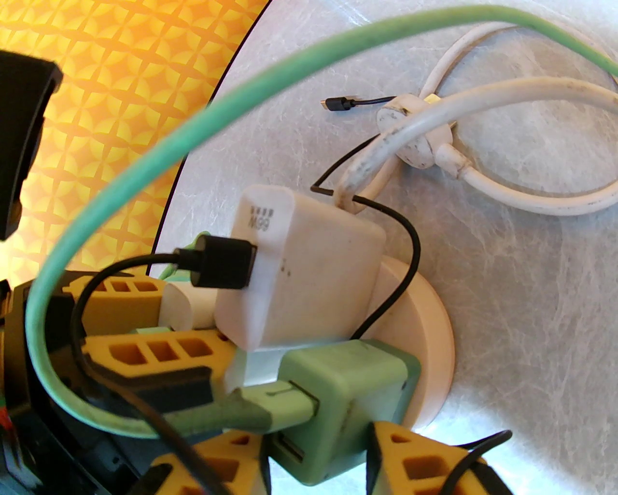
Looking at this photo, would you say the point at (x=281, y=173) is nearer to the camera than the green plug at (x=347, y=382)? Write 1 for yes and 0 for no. 0
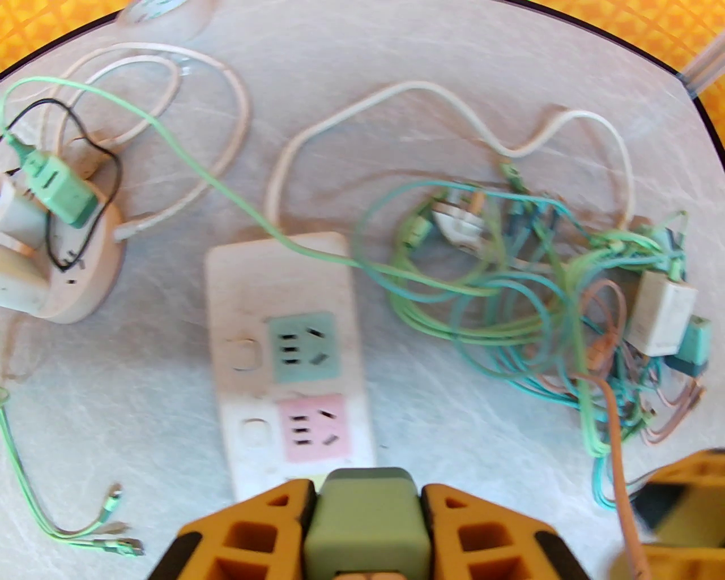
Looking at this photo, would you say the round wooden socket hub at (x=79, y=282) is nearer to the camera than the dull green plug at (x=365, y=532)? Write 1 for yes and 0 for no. 0
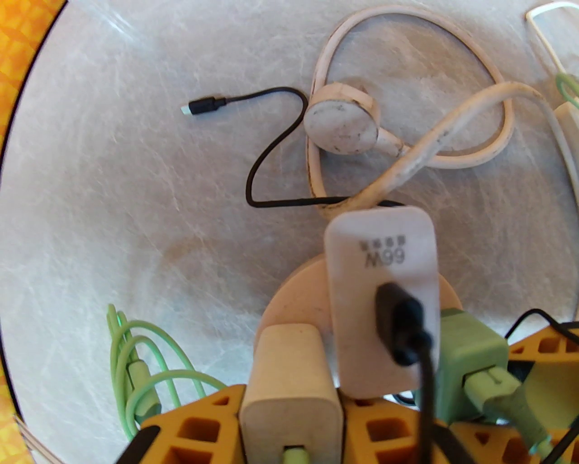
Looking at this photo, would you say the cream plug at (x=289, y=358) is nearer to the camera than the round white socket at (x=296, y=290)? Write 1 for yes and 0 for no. 1
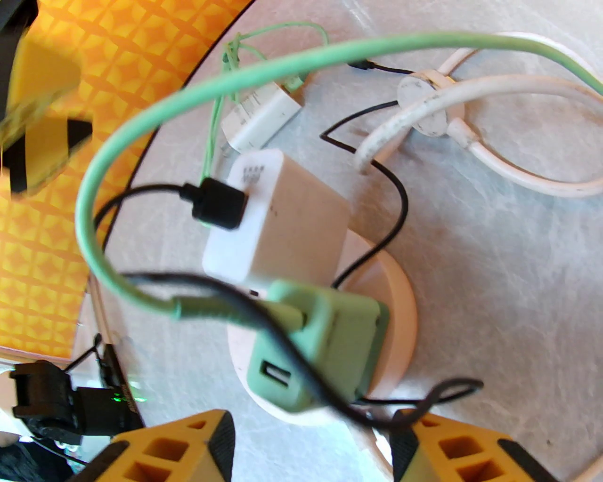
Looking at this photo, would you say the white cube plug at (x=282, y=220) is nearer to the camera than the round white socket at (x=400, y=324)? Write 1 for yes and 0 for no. 1
